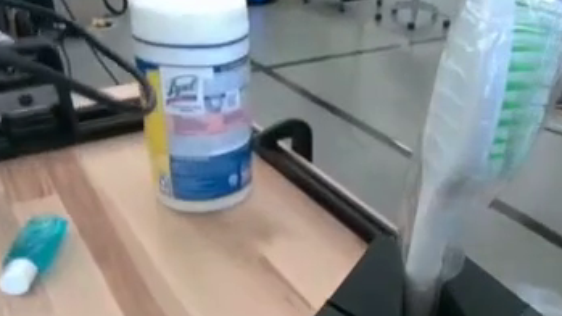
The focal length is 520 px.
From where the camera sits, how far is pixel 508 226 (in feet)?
6.63

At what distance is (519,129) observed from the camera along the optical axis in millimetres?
77

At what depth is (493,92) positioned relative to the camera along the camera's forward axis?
2.92 inches

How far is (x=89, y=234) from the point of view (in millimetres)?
543

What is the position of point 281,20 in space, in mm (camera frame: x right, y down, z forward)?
(19, -1246, 4842)

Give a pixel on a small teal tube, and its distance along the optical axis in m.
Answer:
(31, 250), 0.493 m

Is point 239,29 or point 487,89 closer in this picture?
point 487,89

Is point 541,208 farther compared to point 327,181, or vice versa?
point 541,208

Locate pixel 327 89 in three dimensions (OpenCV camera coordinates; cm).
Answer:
(30.5, -43.2, 332.7)

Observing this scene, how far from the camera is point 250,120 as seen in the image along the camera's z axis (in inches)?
22.09

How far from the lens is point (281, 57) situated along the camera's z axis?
3.89m

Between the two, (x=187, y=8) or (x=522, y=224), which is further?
(x=522, y=224)

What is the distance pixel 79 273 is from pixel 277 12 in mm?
4825

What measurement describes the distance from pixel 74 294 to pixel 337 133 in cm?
237.4

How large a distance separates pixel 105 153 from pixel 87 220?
14.3 centimetres

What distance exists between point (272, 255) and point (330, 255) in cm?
5.6

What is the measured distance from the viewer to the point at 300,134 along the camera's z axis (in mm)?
695

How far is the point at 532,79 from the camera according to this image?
7.5 cm
